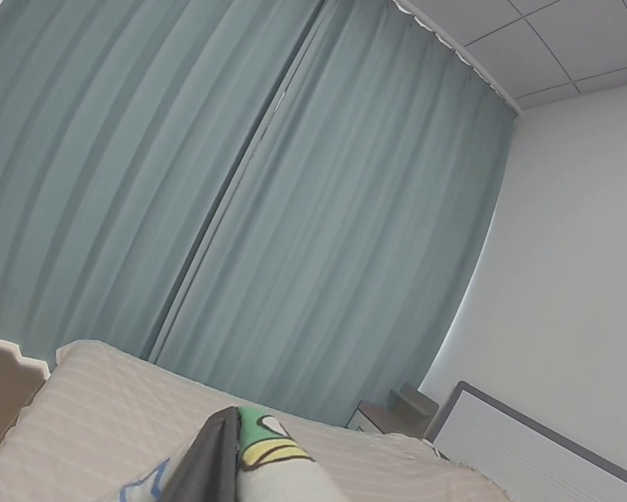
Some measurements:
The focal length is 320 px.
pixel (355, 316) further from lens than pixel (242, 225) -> yes
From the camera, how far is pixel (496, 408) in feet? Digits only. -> 5.3
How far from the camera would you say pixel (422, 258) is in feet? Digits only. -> 6.6
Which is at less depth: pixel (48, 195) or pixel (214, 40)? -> pixel (48, 195)
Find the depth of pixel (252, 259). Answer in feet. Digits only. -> 5.2
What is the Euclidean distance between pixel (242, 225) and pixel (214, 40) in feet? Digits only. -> 3.2
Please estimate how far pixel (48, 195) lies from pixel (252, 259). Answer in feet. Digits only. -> 3.4
